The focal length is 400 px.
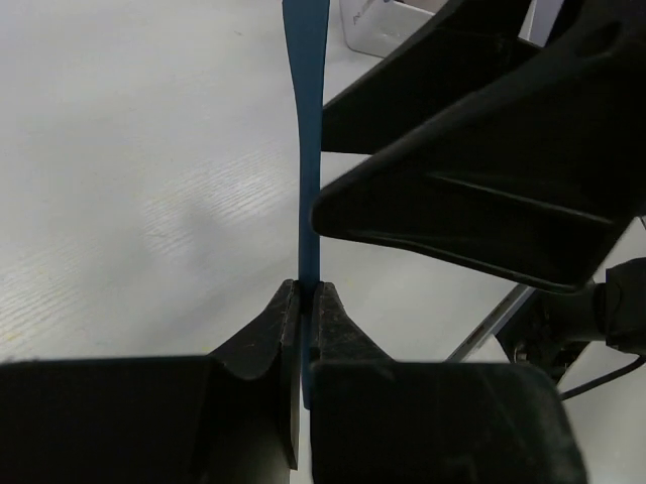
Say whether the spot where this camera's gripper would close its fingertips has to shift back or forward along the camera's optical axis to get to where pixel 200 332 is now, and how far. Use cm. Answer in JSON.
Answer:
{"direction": "forward", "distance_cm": 12.3}

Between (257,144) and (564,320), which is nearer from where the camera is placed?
(257,144)

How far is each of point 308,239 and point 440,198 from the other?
0.05m

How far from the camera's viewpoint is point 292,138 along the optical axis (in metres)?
0.34

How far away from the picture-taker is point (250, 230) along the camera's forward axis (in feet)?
1.00

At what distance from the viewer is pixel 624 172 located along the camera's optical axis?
3.68 inches

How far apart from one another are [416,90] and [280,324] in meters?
0.11

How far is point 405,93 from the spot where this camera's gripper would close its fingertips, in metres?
0.08

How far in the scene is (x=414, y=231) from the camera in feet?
0.37

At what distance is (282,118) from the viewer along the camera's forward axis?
336mm

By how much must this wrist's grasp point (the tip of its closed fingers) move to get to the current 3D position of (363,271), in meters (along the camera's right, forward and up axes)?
(0.039, 0.200, -0.005)

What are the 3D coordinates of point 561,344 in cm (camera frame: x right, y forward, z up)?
(27.3, 45.2, -11.2)

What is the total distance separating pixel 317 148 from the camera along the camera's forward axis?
125 millimetres

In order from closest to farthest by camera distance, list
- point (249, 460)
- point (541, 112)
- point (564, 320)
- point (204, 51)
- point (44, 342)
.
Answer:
1. point (249, 460)
2. point (541, 112)
3. point (44, 342)
4. point (204, 51)
5. point (564, 320)

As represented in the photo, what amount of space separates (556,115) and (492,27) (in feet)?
0.24

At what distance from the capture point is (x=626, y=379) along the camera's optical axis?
0.51 metres

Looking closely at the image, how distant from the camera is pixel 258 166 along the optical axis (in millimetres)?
318

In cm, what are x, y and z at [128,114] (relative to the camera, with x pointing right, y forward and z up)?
(-13.9, 27.5, 9.4)

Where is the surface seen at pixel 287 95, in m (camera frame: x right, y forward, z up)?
(-0.034, 0.343, 0.133)

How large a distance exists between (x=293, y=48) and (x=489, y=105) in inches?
2.29

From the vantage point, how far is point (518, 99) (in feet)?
0.29

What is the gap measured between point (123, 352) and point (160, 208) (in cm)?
9.9

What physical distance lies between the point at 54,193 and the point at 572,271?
0.913 feet

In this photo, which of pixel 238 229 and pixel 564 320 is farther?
pixel 564 320

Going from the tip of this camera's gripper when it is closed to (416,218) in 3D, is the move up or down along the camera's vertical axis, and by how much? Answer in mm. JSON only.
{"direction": "up", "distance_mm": 24}

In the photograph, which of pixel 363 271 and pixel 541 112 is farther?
pixel 363 271

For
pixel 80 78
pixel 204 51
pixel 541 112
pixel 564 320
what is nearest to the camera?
pixel 541 112
